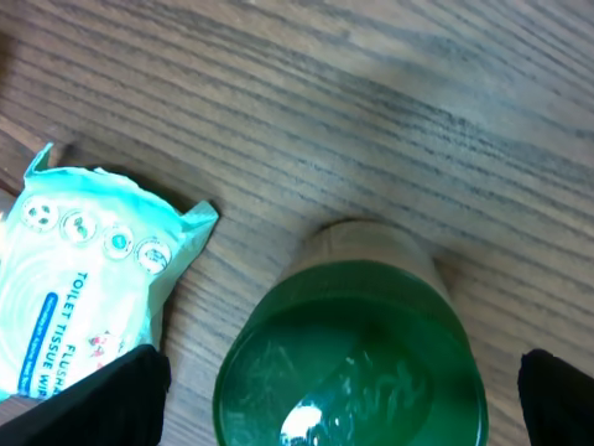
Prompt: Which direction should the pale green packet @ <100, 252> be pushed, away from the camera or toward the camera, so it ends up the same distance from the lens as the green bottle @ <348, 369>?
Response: toward the camera

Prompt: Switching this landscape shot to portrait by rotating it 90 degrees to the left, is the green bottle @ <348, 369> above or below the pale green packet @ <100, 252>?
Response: above

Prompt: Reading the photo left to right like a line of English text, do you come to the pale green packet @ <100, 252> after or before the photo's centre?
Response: before

